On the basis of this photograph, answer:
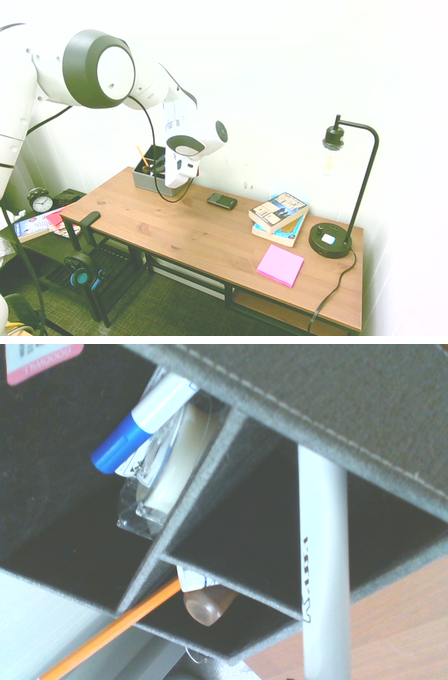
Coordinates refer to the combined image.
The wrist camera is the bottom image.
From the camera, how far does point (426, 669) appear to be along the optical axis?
261 millimetres
